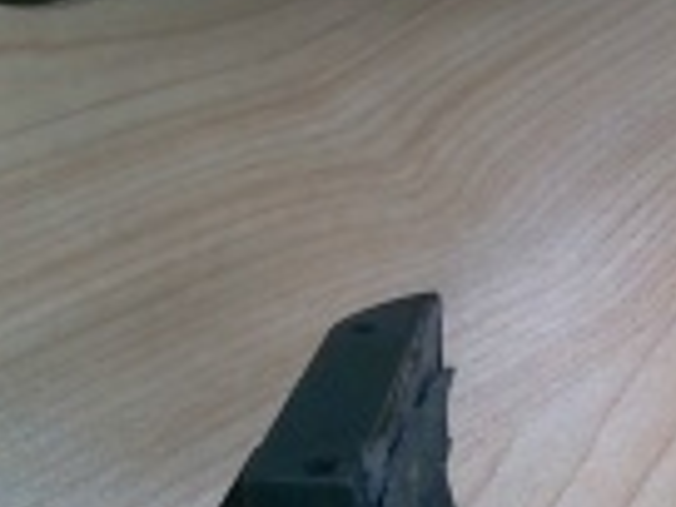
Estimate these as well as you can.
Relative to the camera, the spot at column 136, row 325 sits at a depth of 15.7 cm.
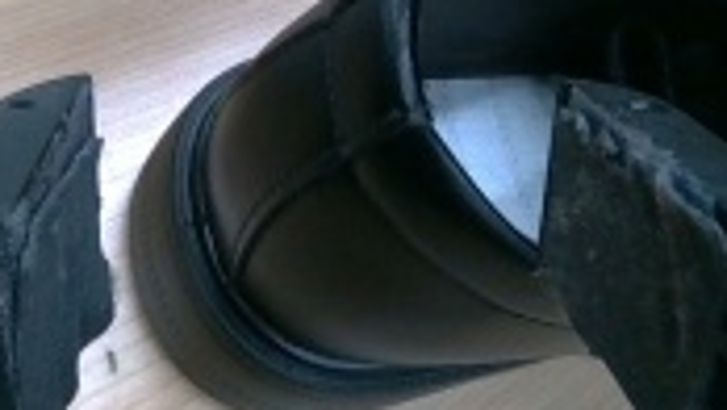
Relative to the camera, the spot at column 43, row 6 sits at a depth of 21.7 cm.
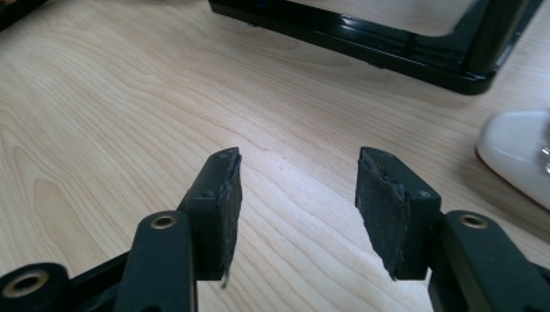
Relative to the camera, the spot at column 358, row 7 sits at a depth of 25.9 cm.
